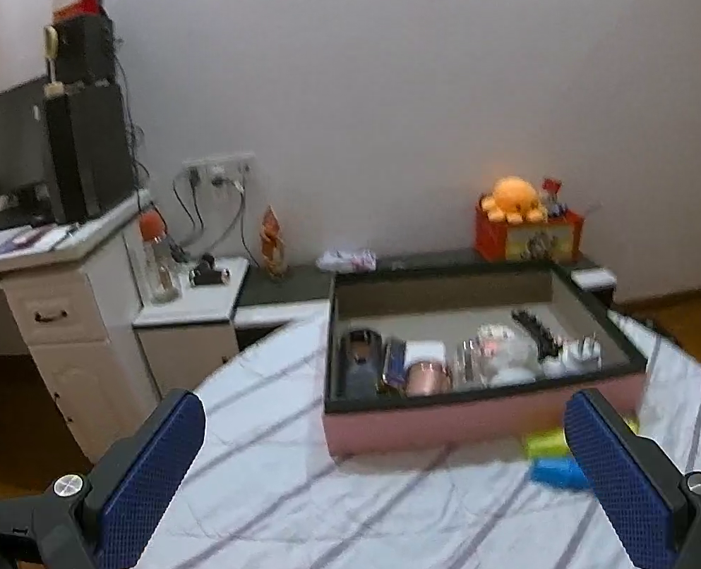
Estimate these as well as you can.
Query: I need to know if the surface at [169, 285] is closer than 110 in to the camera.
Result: Yes.
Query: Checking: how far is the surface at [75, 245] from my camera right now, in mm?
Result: Roughly 859 mm.
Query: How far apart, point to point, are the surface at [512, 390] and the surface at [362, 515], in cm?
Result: Roughly 14.6 cm.
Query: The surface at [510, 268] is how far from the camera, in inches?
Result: 20.3 in from the camera.
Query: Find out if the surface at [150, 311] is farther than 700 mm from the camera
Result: Yes.
